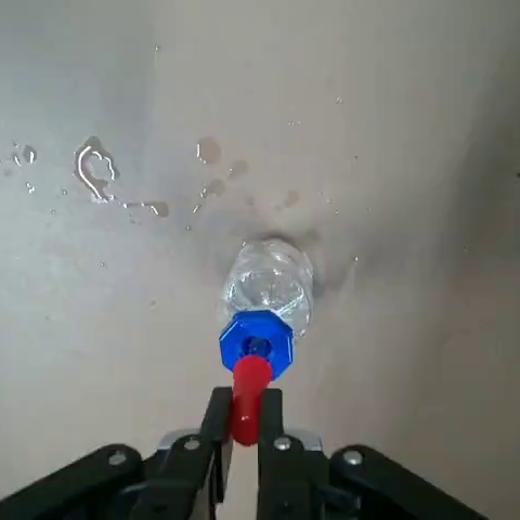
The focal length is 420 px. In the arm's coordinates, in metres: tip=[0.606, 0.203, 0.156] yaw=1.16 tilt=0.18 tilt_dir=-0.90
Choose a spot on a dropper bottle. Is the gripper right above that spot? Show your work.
Dropper bottle: pixel (268, 284)
Where the gripper would land: (260, 360)
Error right in the picture ≈ -0.002 m
Error up in the picture ≈ 0.017 m
Picture right, in the arm's axes = (cos(yaw), sin(yaw)) = (cos(1.16), sin(1.16)) = (0.399, 0.917)
Picture up, in the arm's axes = (-sin(yaw), cos(yaw)) = (-0.917, 0.399)
Move = error right · picture right + error up · picture up = -0.002 · (0.399, 0.917) + 0.017 · (-0.917, 0.399) = (-0.016, 0.005) m
Target = tip + move = (0.606, 0.203) + (-0.016, 0.005) = (0.590, 0.208) m
Length of the move = √((-0.016)² + 0.005²) = 0.017 m
Lined up (within 0.02 m)? 0.017 < 0.02, so yes
